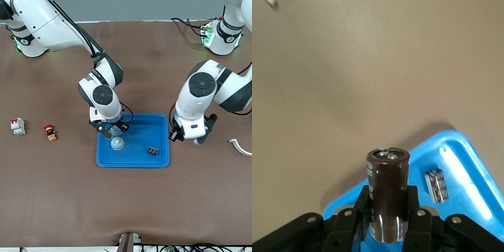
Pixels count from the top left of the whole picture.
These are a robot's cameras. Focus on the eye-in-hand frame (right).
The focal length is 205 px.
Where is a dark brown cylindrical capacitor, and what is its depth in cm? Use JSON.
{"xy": [388, 183], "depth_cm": 12.8}
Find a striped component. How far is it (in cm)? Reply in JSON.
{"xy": [436, 185], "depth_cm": 31.3}
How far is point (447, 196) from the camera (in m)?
0.319
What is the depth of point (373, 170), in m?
0.129
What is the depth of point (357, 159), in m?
0.335
